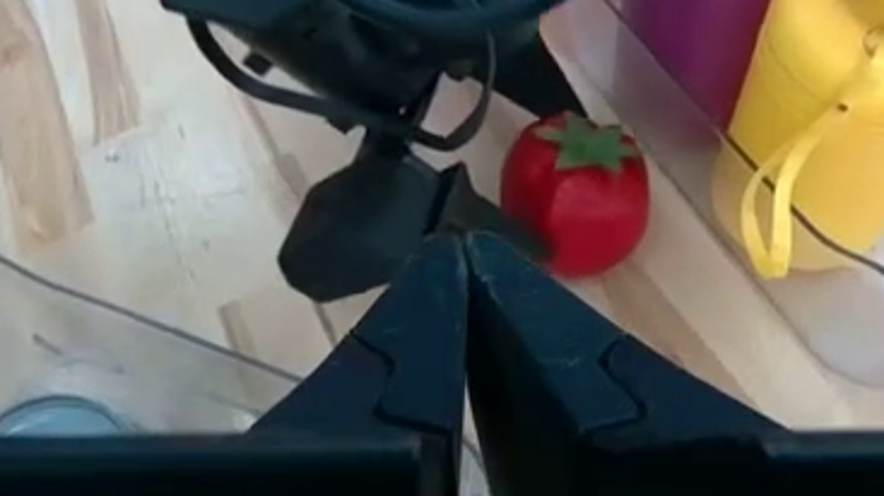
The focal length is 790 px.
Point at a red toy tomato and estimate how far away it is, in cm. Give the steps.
Pixel: (574, 169)
Opposite edges: (530, 125), (628, 254)
Size in the image = √((628 − 530)² + (254 − 125)²) = 162 px
True size ≈ 6.7 cm
Depth = focal length × true size ÷ size in the image = 790 × 6.7 ÷ 162 = 32.7 cm
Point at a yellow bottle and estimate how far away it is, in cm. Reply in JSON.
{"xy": [882, 66], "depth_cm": 22.8}
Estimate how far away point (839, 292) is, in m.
0.34
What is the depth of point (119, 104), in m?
0.46
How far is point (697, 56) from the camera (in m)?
0.30
